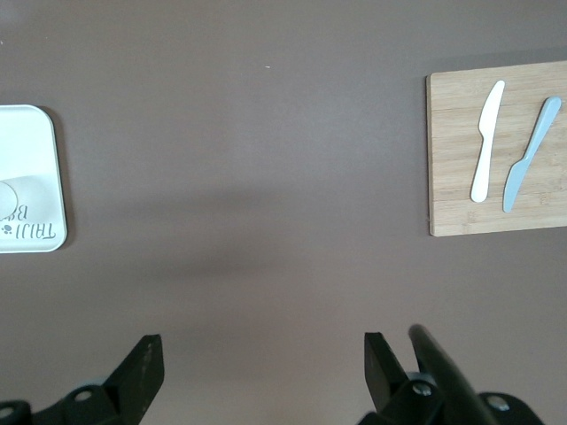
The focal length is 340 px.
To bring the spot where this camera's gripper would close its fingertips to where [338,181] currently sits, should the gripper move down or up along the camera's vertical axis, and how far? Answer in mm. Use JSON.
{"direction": "up", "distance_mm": 108}

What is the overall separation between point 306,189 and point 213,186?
0.467 ft

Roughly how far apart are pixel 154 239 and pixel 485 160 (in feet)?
1.676

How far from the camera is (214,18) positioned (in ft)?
1.580

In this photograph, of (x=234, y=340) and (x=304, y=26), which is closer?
(x=304, y=26)

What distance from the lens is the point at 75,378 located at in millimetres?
572

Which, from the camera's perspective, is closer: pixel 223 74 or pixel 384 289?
pixel 223 74

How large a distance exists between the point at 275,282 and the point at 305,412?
0.786 feet

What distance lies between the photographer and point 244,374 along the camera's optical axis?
0.571 m

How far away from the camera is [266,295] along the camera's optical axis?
548 mm

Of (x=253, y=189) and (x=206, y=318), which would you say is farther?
(x=206, y=318)

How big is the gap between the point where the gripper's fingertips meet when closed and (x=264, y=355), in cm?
43.8

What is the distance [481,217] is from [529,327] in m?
0.214

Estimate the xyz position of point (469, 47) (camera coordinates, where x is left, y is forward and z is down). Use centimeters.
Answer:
(-26.4, 48.8, -24.0)

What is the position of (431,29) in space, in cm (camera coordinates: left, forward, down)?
(-20.7, 48.4, -26.3)

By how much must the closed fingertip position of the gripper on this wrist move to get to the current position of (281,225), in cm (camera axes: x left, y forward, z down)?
(-0.4, 36.6, -4.2)

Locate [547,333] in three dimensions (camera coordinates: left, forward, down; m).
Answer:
(-0.432, 0.560, 0.197)

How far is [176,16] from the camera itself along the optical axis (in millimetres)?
481

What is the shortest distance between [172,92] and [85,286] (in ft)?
1.103

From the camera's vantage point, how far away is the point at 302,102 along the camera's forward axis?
501mm

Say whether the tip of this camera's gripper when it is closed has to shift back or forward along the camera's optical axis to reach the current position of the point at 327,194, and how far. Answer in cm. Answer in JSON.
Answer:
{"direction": "forward", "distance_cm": 35.8}

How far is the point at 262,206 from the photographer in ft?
1.723

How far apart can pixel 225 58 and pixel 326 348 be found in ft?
1.563

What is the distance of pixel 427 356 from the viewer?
0.145 m

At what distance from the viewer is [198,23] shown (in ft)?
1.585
